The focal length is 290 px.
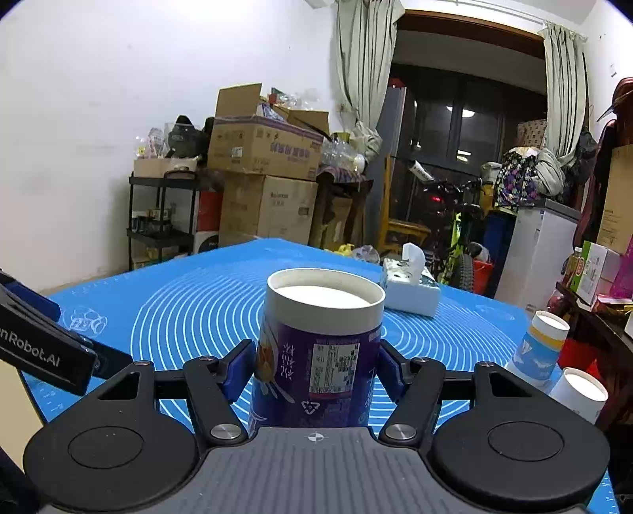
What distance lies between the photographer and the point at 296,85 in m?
1.910

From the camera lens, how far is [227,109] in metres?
1.015

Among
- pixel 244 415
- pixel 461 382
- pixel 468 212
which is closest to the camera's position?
pixel 461 382

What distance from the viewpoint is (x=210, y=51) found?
4.043 feet

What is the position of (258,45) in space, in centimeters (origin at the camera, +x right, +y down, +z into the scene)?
(-38.0, -155.9, 150.0)

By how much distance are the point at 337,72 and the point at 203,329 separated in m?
2.337

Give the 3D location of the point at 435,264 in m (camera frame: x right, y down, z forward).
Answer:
(0.547, -0.064, 1.280)

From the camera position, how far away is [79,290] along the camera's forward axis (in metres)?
0.312

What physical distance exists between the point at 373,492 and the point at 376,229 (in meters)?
2.351

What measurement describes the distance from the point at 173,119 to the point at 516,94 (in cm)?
325.2

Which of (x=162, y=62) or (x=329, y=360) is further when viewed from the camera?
(x=162, y=62)

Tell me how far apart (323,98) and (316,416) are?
7.636 feet

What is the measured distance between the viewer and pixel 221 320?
33.2 cm

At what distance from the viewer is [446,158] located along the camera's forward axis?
2.769m

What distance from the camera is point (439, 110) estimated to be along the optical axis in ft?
8.702

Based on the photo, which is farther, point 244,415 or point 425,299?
point 425,299

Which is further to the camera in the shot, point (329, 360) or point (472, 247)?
point (472, 247)

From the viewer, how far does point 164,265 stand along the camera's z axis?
1.514ft

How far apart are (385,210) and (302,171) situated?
3.143 ft

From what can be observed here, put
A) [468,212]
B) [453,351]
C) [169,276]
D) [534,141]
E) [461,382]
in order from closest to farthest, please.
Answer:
[461,382] → [453,351] → [169,276] → [468,212] → [534,141]

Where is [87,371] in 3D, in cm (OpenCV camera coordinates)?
(-9.8, 4.0, 9.4)

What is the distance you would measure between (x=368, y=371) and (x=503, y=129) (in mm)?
3368

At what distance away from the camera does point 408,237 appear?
2.332 m
